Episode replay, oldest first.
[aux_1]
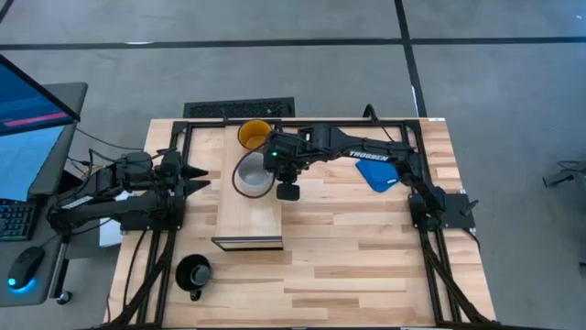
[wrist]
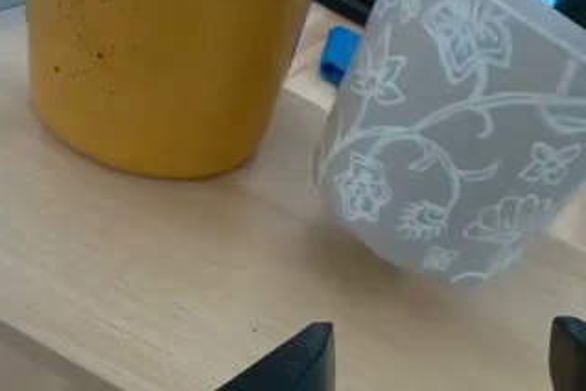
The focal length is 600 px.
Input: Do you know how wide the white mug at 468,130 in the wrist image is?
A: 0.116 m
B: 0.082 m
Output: B: 0.082 m
